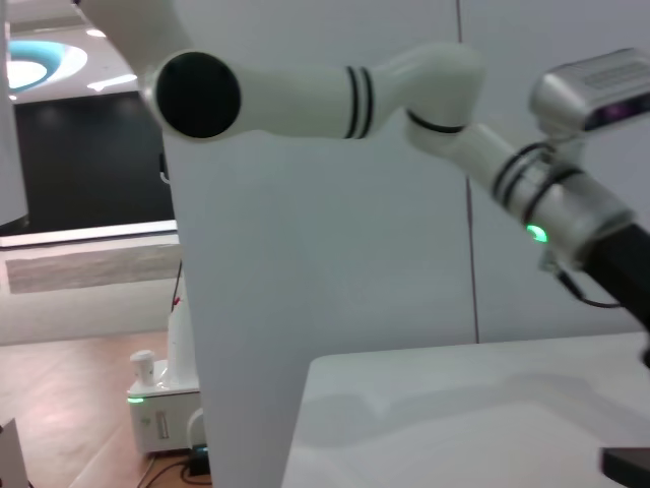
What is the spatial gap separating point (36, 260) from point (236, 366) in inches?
168.37

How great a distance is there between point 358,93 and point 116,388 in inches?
100.31

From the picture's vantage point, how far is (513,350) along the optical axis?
2.525 feet

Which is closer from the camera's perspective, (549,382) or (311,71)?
(311,71)

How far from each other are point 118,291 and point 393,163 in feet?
12.106

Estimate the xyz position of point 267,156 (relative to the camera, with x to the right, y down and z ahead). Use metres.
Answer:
(-0.082, -0.115, 0.781)

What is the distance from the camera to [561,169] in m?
0.472

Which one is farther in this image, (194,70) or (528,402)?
(528,402)

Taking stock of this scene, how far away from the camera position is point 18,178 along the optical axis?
1.004ft

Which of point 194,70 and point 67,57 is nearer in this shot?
point 194,70

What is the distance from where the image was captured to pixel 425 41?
750mm

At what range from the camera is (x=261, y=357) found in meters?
0.835

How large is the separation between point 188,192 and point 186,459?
147.1 cm

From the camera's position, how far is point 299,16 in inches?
29.61

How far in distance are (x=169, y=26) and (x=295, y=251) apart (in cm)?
40.4

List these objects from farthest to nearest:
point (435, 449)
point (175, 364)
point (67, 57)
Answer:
point (67, 57), point (175, 364), point (435, 449)

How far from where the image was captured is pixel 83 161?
4.340 m

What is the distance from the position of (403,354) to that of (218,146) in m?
0.356

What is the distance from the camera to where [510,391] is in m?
0.655

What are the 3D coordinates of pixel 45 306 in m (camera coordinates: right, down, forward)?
(-1.826, 0.382, 3.952)

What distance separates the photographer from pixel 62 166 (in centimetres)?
435.9

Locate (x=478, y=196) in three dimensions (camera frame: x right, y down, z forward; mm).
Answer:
(185, -63, 777)

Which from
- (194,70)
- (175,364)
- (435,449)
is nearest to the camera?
(194,70)
